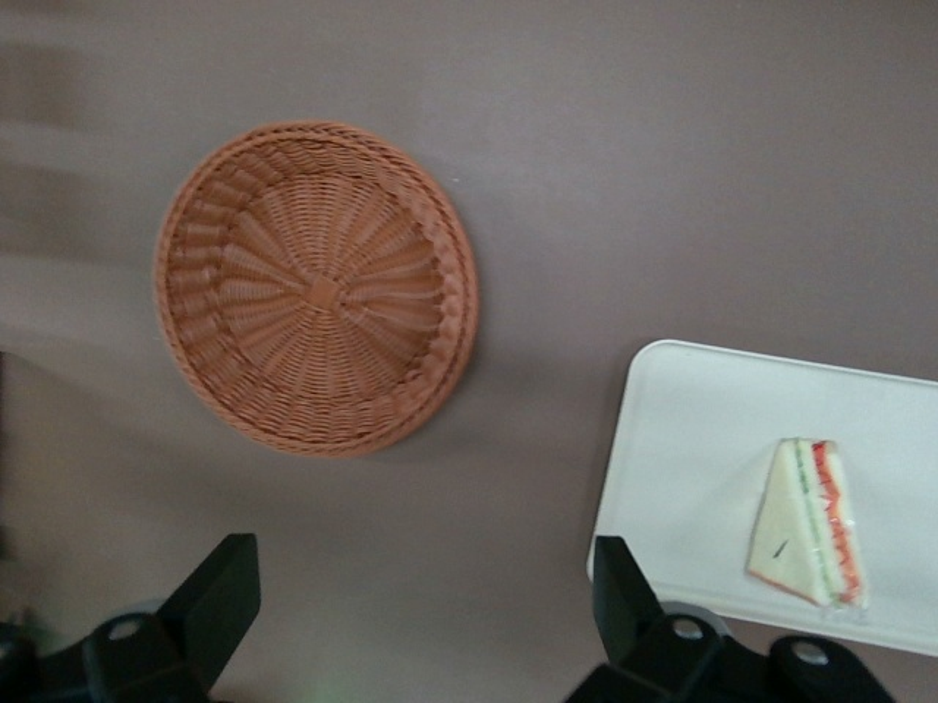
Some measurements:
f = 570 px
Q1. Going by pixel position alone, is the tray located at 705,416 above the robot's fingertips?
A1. Yes.

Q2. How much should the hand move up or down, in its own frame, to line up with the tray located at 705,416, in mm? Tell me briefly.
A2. It's 63 mm down in the gripper's frame.

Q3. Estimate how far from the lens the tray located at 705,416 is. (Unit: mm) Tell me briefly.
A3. Depth: 533 mm.

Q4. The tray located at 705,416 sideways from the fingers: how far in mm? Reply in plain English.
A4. Roughly 233 mm to the right for the tray located at 705,416.

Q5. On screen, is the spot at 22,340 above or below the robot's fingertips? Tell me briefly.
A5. In the picture, the spot at 22,340 is above the robot's fingertips.

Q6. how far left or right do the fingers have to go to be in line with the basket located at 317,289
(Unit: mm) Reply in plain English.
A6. 131 mm to the left to line up with the basket located at 317,289.

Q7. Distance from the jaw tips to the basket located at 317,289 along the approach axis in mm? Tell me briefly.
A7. Estimated 383 mm.

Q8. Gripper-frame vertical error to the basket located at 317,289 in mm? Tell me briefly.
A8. 55 mm up relative to the gripper axis.

